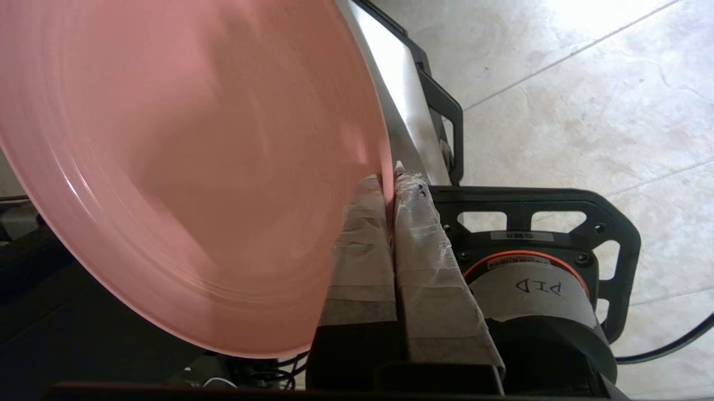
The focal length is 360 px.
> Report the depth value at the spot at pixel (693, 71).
25.5 in
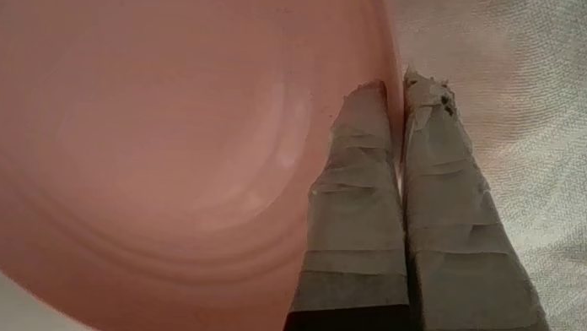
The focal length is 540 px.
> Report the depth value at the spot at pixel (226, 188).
8.5 in
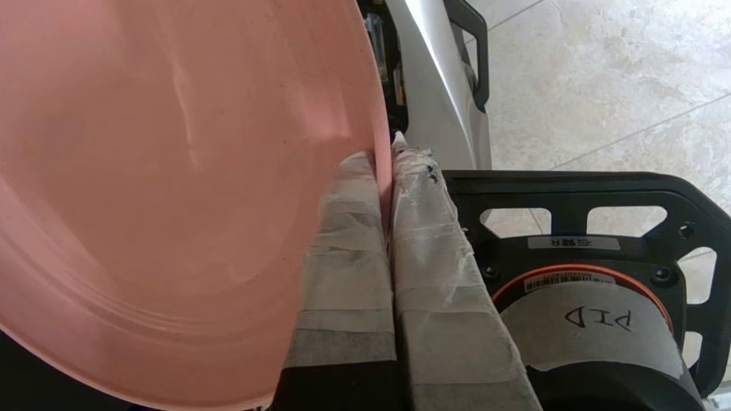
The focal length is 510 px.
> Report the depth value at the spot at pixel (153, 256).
7.9 in
